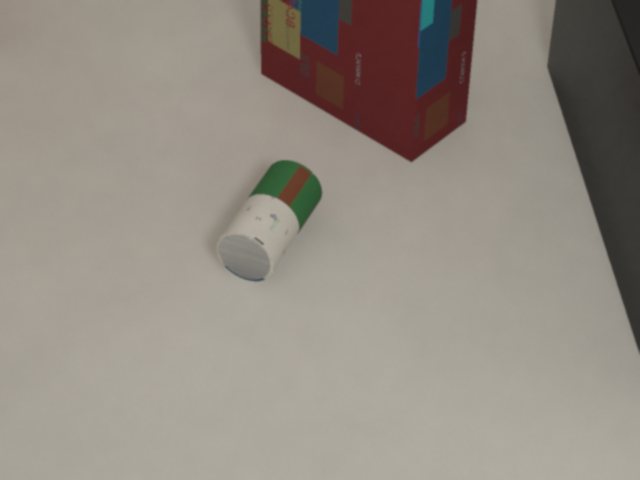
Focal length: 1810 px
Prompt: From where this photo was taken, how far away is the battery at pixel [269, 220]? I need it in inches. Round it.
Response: approximately 29 in

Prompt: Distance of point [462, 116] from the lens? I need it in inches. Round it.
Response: approximately 32 in

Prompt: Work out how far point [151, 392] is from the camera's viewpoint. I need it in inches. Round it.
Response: approximately 28 in

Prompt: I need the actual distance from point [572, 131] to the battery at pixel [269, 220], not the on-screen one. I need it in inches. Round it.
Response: approximately 6 in

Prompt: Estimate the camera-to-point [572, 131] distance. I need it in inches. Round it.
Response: approximately 32 in

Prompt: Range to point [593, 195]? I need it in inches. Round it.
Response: approximately 31 in

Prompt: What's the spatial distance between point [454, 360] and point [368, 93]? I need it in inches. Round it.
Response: approximately 6 in

